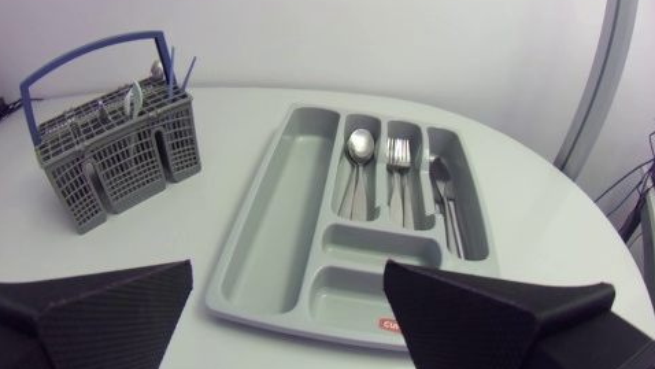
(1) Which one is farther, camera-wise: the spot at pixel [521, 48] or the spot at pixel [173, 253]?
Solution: The spot at pixel [521, 48].
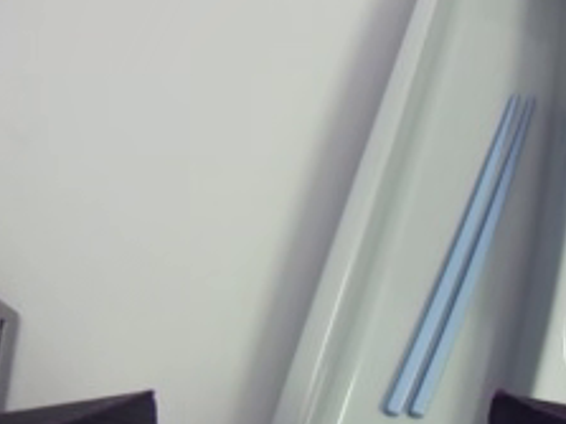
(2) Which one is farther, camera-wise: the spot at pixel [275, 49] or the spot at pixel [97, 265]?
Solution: The spot at pixel [275, 49].
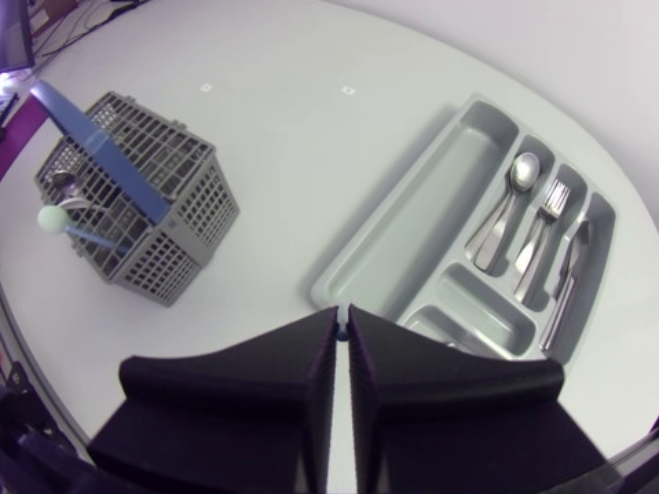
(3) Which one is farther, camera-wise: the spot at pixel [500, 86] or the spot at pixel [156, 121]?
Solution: The spot at pixel [500, 86].
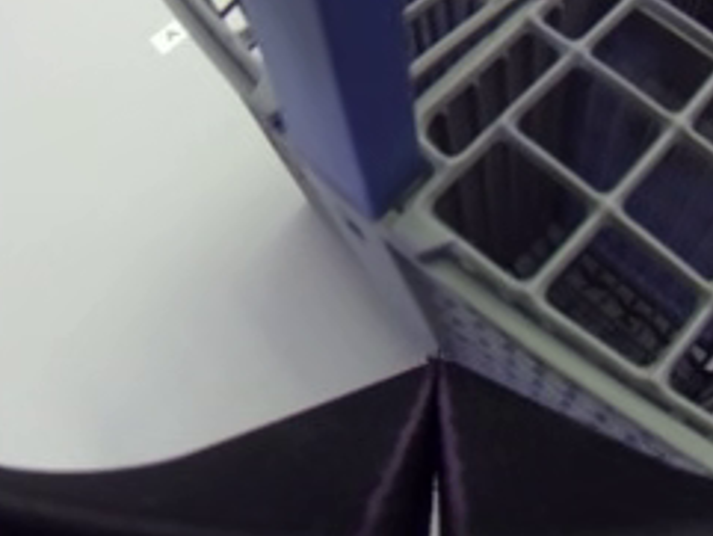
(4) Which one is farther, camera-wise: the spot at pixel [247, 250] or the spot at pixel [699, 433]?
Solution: The spot at pixel [247, 250].
